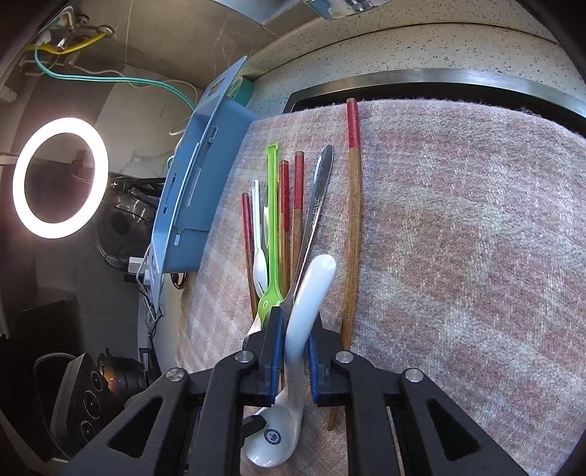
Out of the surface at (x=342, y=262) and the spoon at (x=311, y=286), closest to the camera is the spoon at (x=311, y=286).
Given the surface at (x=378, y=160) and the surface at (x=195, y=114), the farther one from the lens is the surface at (x=195, y=114).
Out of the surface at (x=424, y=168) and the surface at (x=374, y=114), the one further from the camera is the surface at (x=374, y=114).
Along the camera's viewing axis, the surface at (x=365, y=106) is 13 centimetres out.
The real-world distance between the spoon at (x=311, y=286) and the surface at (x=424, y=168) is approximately 8 centimetres.
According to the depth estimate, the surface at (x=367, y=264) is 12 centimetres from the camera.
